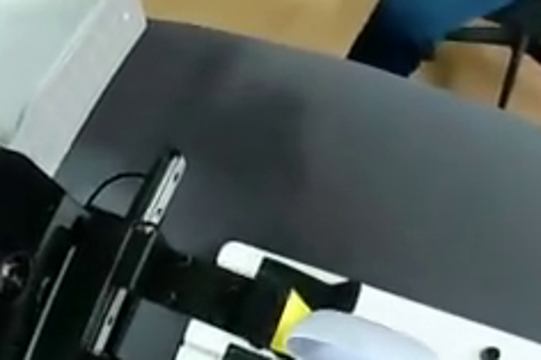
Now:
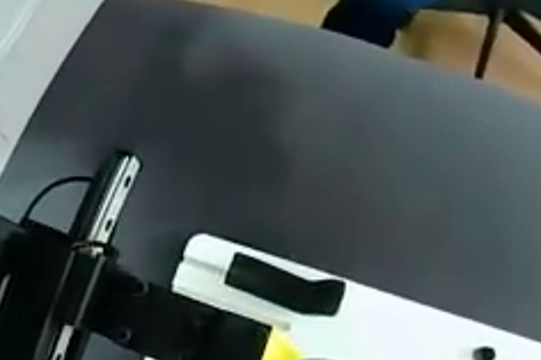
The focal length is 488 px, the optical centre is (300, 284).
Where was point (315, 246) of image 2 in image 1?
[335, 252]
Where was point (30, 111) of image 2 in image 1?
[78, 128]
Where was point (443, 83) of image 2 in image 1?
[461, 109]
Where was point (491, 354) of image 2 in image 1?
[496, 354]
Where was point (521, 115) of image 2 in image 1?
[535, 138]
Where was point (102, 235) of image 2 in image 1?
[153, 218]
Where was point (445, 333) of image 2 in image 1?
[452, 334]
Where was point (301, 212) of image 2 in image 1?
[324, 222]
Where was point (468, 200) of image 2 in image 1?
[477, 214]
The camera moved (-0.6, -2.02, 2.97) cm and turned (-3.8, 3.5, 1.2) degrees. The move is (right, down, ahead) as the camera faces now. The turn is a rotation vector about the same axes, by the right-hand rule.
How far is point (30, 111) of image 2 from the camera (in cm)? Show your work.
Match in image 1: (78, 128)
Lens distortion: too large to triangulate
Depth by eye ≈ 33.4 cm
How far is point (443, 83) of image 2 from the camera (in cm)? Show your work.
Match in image 1: (461, 109)
Lens distortion: too large to triangulate
Depth by eye ≈ 33.9 cm
